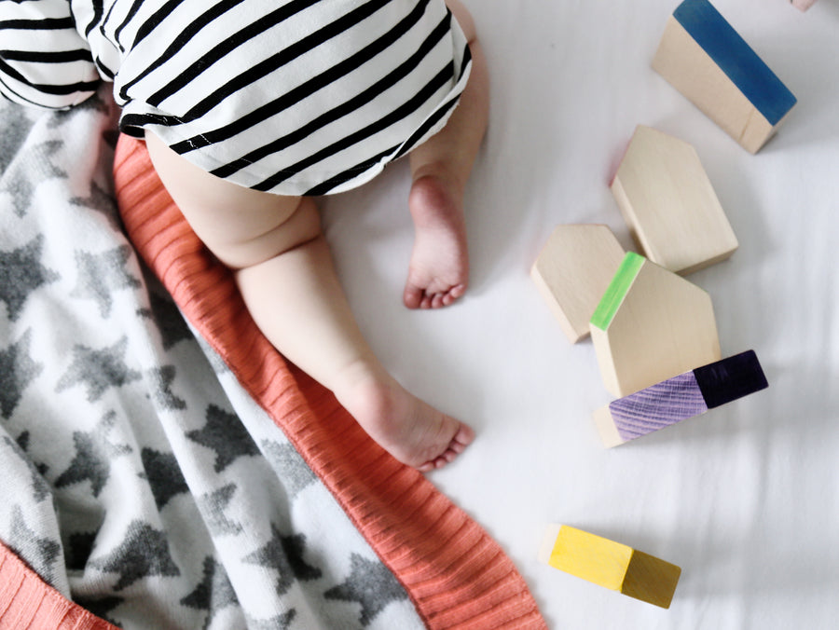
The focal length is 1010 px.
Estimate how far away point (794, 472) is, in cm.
73.0
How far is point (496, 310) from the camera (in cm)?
76.6
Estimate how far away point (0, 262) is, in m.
0.762
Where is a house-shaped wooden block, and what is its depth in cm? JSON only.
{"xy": [671, 203], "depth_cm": 75.4}
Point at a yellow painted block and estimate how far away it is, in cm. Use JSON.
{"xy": [610, 564], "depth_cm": 68.6}
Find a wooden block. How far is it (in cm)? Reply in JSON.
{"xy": [680, 399], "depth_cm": 67.8}
